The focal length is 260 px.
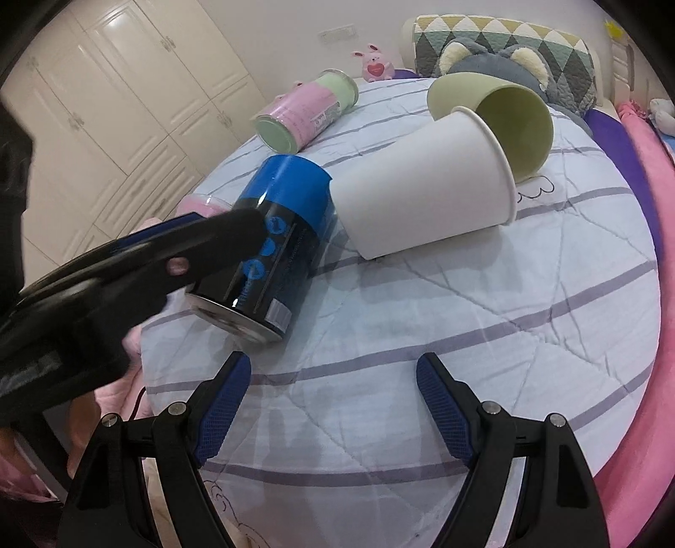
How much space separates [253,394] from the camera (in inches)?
5.71

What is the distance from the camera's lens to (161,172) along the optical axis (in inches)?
54.79

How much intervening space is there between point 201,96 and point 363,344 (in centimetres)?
206.3

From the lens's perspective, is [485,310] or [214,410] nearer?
[214,410]

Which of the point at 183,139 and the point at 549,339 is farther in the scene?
the point at 183,139

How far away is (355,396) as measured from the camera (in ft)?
0.400

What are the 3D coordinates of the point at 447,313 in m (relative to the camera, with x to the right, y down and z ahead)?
(0.060, 0.013, 0.124)

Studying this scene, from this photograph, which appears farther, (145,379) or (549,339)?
(145,379)

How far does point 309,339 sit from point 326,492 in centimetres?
8.7

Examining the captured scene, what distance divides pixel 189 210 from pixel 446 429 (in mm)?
215

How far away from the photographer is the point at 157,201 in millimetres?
1459

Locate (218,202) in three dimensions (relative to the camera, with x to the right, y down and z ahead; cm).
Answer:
(-8.9, -6.9, 18.4)

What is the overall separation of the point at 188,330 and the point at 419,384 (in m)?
0.185

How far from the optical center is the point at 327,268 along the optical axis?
17.1 cm

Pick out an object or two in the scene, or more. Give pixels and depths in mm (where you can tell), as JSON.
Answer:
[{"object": "white cup", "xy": [426, 197], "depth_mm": 105}, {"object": "olive cup", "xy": [498, 122]}]

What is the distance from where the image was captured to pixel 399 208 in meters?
0.110

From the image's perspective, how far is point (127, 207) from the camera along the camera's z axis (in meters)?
1.303

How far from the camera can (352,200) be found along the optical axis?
11.5cm
